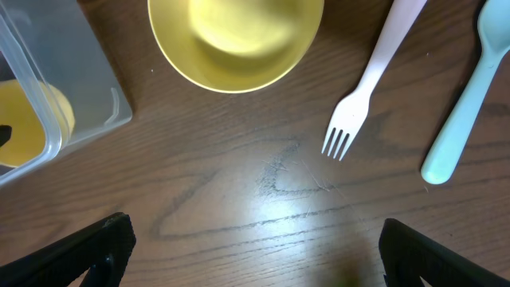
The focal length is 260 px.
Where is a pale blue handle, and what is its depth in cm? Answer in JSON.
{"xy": [445, 152], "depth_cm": 20.6}
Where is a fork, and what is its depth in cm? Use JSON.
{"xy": [351, 110], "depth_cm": 21.2}
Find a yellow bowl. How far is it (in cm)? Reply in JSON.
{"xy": [234, 43], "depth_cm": 21.7}
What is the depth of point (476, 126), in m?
0.203
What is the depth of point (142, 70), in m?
0.237
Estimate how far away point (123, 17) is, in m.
0.228
